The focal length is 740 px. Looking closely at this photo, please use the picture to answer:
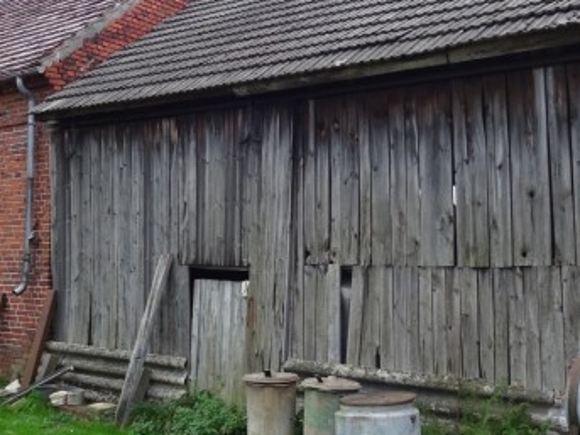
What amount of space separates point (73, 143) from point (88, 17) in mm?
2566

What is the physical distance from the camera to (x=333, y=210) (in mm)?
7425

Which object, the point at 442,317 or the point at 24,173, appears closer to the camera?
the point at 442,317

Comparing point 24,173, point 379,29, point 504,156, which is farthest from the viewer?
point 24,173

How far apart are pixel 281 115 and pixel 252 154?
54 cm

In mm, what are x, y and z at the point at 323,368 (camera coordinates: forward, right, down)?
(7273, 327, 1464)

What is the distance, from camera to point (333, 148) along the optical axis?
7.47m

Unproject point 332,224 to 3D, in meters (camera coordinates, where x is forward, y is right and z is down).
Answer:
(7.42, 0.42, 0.06)

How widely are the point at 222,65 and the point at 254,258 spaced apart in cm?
237

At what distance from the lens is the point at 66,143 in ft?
32.5

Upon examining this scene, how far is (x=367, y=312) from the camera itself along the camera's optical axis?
7.09 metres

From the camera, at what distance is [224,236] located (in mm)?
8204

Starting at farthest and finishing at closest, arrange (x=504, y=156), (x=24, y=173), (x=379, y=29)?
(x=24, y=173)
(x=379, y=29)
(x=504, y=156)

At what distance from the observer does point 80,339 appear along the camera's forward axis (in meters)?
9.44

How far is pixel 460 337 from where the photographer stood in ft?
21.3

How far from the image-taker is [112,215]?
9309mm

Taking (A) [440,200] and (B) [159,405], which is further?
(B) [159,405]

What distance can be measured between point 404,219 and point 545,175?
133 centimetres

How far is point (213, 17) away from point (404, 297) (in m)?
5.87

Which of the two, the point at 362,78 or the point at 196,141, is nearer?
the point at 362,78

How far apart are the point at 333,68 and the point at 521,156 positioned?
6.50ft

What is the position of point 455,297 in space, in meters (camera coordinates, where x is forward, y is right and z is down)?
(6.56, 1.45, 0.70)

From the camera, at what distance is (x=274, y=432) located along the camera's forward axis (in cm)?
666
